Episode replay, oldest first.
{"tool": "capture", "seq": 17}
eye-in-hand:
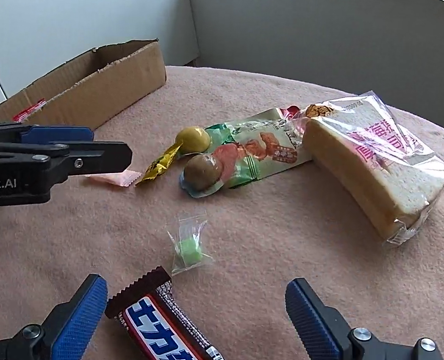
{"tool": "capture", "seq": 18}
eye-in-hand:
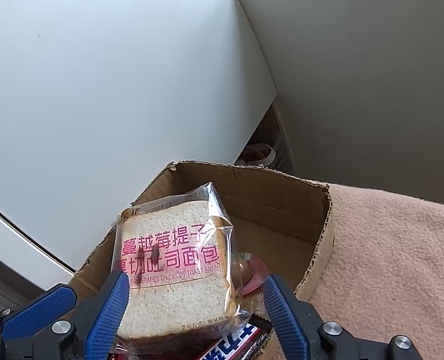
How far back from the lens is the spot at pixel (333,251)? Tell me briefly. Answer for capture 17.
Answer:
The scene depth at the spot at pixel (333,251) is 5.6in.
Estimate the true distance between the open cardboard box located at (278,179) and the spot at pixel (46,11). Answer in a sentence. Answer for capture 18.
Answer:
As the crow flies, the open cardboard box located at (278,179) to the spot at pixel (46,11) is 12.9in.
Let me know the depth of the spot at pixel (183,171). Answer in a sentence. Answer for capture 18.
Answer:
In camera coordinates, the spot at pixel (183,171) has a depth of 10.7in.
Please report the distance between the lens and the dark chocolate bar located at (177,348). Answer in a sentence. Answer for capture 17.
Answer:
The distance from the camera to the dark chocolate bar located at (177,348) is 3.6in.
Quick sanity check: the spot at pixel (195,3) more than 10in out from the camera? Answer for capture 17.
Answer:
yes
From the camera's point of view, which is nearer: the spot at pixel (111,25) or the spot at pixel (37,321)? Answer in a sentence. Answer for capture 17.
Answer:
Comparing how far the spot at pixel (111,25) and the spot at pixel (37,321) are from the camera, the nearer is the spot at pixel (37,321).
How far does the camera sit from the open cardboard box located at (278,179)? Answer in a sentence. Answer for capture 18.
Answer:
The distance from the camera to the open cardboard box located at (278,179) is 7.7in.
